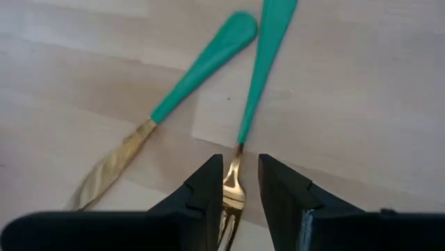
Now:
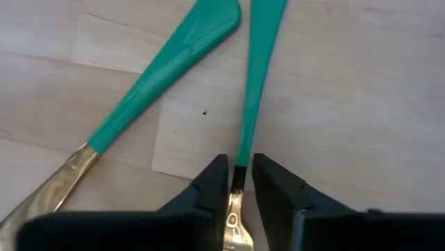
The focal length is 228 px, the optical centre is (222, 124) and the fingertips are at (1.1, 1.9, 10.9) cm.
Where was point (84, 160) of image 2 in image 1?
[145, 130]
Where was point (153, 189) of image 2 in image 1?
[193, 149]
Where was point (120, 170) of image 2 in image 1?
[172, 136]
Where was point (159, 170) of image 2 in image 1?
[197, 137]
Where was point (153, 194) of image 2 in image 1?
[193, 155]
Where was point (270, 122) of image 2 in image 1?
[273, 108]
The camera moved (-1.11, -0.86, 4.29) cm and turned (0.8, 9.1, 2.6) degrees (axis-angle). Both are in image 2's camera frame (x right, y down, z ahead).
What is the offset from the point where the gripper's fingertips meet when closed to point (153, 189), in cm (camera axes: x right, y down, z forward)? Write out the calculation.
Match in image 1: (193, 149)
Lens distortion: small
Corrected for the turn = (193, 149) rotated by (-0.8, -9.1, -2.6) degrees = (156, 155)
Shift in y = 155 - 189 = -34 px
Pixels from centre = 155 - 124 = 31 px
Depth = (focal length * move down - pixels from centre * move ahead) / shift = (228 * (-0.86) - 31 * 4.29) / (-34) = (-196.08 - 132.99) / (-34) = -329.07 / (-34) = 9.7 cm
Right of the camera = (x - centre x) * depth / focal length = (153 - 222) * 9.7 / 228 = -2.9 cm
Down from the camera = (y - centre y) * depth / focal length = (189 - 124) * 9.7 / 228 = 2.8 cm
Offset = (right, down, depth) - fingertips = (-2.9, 2.8, 9.7) - (1.1, 1.9, 10.9) = (-4.0, 0.9, -1.2) cm
Between the fingers? maybe
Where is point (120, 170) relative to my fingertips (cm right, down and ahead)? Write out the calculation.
Match in image 1: (172, 136)
Lens distortion: small
Corrected for the turn = (172, 136) rotated by (-0.8, -9.1, -2.6) degrees = (133, 143)
Shift in y = 143 - 170 = -27 px
Pixels from centre = 143 - 124 = 19 px
Depth = (focal length * move down - pixels from centre * move ahead) / shift = (228 * (-0.86) - 19 * 4.29) / (-27) = (-196.08 - 81.51) / (-27) = -277.59 / (-27) = 10.3 cm
Right of the camera = (x - centre x) * depth / focal length = (120 - 222) * 10.3 / 228 = -4.6 cm
Down from the camera = (y - centre y) * depth / focal length = (170 - 124) * 10.3 / 228 = 2.1 cm
Offset = (right, down, depth) - fingertips = (-4.6, 2.1, 10.3) - (1.1, 1.9, 10.9) = (-5.7, 0.2, -0.6) cm
Between the fingers? no
